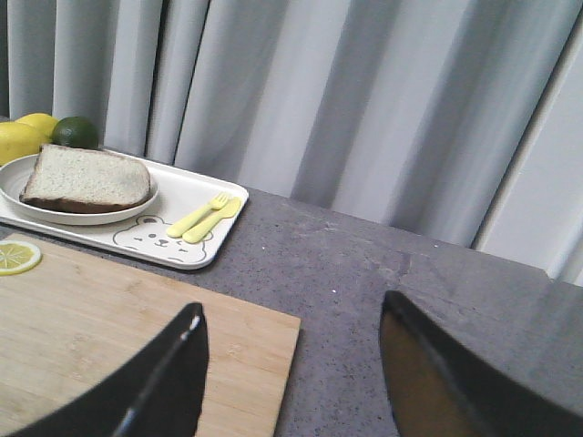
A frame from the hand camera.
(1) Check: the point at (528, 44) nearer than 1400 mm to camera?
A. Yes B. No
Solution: A. Yes
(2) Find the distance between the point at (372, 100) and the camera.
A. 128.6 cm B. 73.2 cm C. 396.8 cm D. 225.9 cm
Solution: B. 73.2 cm
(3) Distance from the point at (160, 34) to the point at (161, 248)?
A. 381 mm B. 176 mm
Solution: A. 381 mm
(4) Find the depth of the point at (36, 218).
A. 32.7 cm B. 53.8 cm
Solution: B. 53.8 cm
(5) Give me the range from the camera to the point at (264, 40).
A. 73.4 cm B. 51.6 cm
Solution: A. 73.4 cm
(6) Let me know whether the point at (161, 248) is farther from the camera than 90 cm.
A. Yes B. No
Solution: B. No
